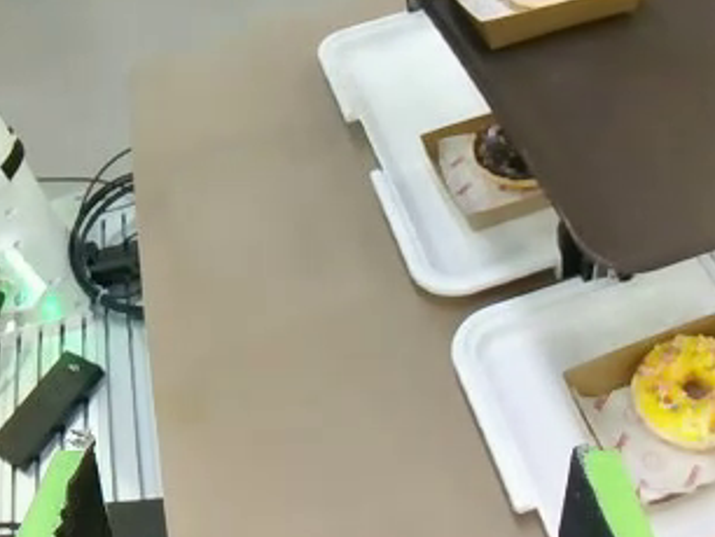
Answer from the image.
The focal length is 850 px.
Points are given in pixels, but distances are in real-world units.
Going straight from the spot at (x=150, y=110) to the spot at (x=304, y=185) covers 27.7 cm.
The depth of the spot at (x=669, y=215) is 48.0 cm.
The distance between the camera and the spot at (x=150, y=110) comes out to 103.0 cm.
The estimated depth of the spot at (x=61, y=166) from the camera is 241.7 cm.
